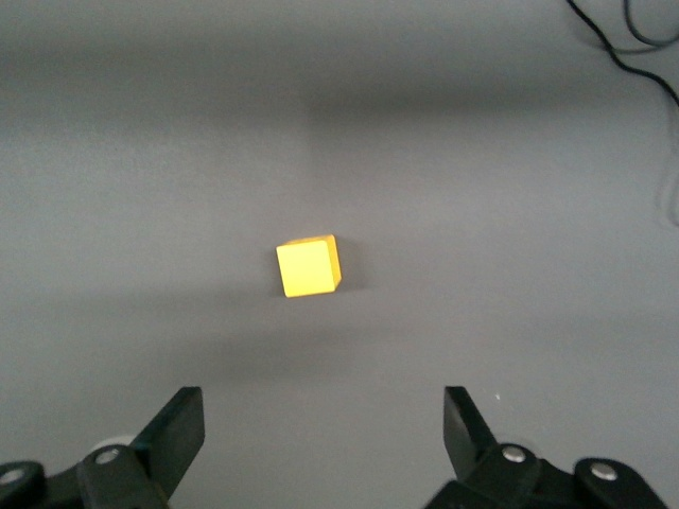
Input: From where this photo was taken, how far away is the spot at (193, 402) (metres)?
Output: 0.142
Input: how far away is the spot at (439, 193) from the camera in this shot
(Unit: metres)
Output: 0.427
Input: Estimate how far the spot at (420, 285) lies from the spot at (545, 146) in the physical scene. (Unit: metres)
Output: 0.192
Input: Of the spot at (613, 475) and the spot at (545, 146), which one is farther from the camera?
Output: spot at (545, 146)
Input: Is distance camera to the spot at (528, 182) smaller than 0.23 meters? (yes/no)
Output: No.
Input: What is the depth value of the spot at (446, 63) (metres)?
Output: 0.409
Input: So how far away from us is the spot at (420, 285) in this picture (metres)?
Output: 0.442
